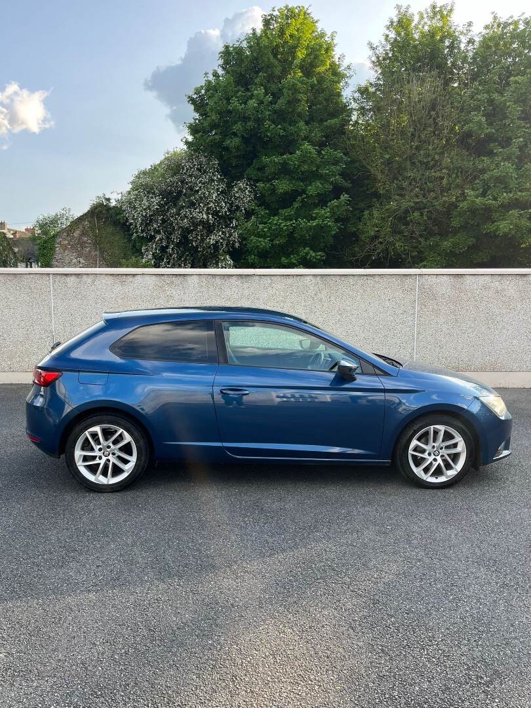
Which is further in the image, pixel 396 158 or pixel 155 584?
pixel 396 158

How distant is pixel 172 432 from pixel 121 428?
16.9 inches

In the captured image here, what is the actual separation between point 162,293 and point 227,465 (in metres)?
5.09

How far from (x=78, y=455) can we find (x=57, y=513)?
1.76 feet

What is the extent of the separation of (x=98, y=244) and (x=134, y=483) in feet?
78.4

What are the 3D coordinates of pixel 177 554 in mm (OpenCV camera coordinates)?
(-568, 1299, 3381)

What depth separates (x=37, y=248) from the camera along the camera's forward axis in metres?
28.1

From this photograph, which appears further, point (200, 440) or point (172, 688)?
point (200, 440)

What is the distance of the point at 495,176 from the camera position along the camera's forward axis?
22281mm

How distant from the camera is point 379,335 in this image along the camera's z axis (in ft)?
31.2

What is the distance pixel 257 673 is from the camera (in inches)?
90.4

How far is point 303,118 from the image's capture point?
2570cm

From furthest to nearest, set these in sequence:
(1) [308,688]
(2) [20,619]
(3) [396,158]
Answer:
1. (3) [396,158]
2. (2) [20,619]
3. (1) [308,688]

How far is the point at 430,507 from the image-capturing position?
4164 mm

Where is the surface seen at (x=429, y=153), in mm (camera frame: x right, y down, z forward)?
(7382, -9038, 23516)

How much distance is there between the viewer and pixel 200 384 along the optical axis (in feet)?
14.3

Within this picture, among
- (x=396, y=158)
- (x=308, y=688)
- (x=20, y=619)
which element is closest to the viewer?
(x=308, y=688)

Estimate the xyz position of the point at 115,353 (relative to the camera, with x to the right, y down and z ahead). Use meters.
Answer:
(-1.29, 0.00, 4.49)

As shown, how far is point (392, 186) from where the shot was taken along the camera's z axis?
2422 centimetres

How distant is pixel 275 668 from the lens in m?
2.33

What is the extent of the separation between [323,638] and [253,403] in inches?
82.2

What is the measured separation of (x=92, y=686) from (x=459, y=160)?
994 inches

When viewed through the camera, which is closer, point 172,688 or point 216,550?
point 172,688
